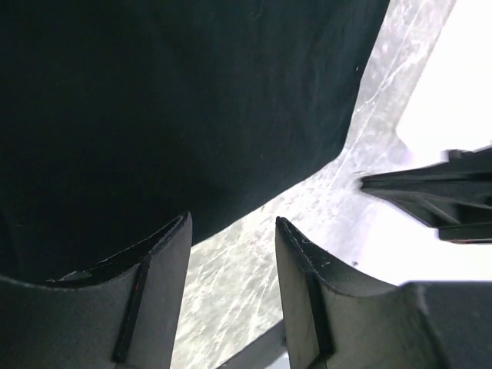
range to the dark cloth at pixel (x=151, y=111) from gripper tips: 66 millimeters
